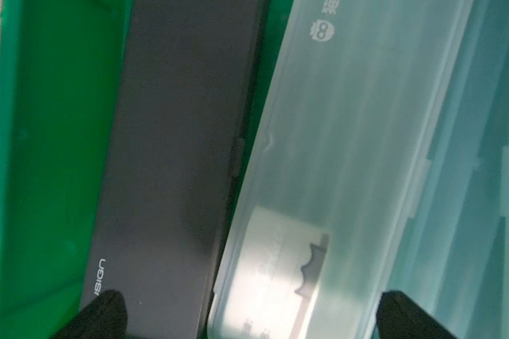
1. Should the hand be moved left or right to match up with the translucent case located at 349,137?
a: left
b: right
b
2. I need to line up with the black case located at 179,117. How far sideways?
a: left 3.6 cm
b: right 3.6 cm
a
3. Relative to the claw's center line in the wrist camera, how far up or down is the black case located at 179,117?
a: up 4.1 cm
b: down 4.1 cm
a
